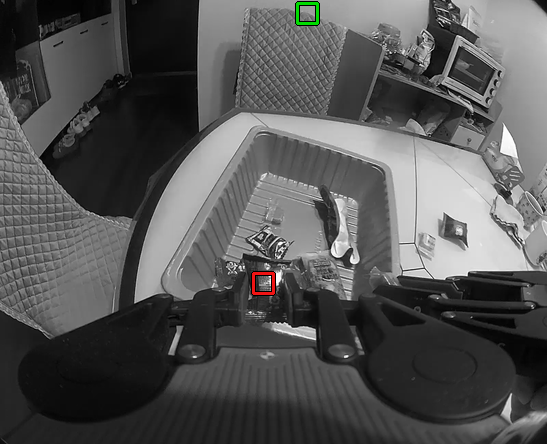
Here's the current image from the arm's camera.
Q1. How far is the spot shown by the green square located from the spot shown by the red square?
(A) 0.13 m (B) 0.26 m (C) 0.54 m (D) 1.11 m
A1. (D)

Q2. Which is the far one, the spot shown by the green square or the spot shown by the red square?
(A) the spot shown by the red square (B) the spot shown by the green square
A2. (B)

